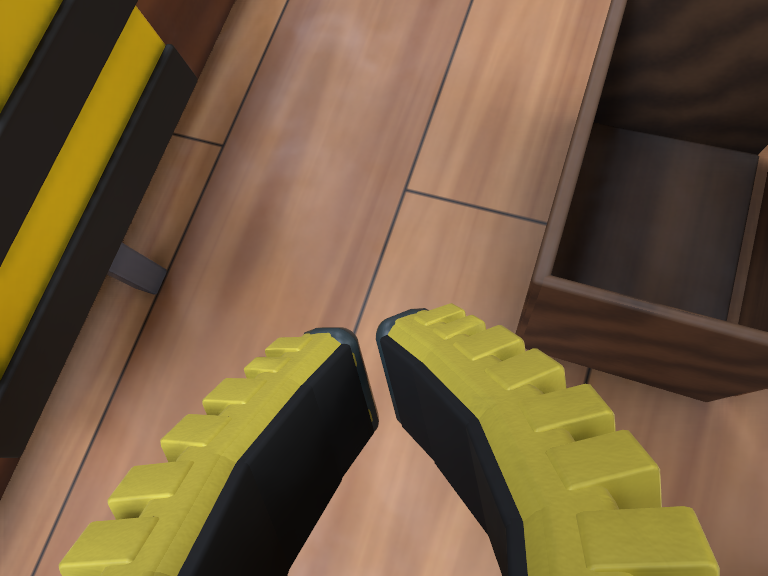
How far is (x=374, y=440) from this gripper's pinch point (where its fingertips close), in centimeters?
18.4

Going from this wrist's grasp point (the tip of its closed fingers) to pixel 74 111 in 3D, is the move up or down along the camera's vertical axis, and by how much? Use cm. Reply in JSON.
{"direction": "up", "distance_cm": 9.9}

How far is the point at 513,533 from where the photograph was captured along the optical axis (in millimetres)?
71

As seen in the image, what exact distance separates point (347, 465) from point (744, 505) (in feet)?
0.80

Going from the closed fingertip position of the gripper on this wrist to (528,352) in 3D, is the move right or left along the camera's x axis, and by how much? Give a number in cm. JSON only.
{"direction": "right", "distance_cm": 2.8}

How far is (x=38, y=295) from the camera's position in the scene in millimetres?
265

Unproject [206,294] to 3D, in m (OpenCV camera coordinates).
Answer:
(-0.111, 0.004, 0.354)

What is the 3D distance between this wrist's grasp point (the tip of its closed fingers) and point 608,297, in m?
0.10

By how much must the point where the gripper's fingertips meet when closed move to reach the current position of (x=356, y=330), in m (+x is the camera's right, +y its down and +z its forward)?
(-0.015, 0.003, 0.193)

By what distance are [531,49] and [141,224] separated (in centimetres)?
28.0

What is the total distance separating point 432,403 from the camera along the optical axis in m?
0.11

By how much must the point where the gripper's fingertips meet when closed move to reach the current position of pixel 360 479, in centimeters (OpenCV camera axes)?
(-1.1, 8.2, 16.9)

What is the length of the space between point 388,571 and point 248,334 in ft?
0.50

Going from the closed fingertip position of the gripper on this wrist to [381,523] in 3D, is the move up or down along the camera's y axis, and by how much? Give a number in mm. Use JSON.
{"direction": "down", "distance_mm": 103}

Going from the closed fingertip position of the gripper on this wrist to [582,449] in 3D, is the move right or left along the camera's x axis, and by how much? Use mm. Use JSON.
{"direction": "right", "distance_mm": 29}

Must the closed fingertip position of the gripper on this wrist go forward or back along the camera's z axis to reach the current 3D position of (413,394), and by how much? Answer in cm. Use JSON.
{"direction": "back", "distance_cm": 1.9}

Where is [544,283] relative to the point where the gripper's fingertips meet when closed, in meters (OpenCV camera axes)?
(0.059, -0.023, 0.062)

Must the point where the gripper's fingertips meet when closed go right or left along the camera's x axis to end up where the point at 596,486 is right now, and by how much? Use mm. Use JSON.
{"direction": "right", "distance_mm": 29}

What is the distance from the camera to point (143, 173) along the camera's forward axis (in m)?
0.30

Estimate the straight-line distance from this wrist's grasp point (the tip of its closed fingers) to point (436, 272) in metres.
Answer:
0.20
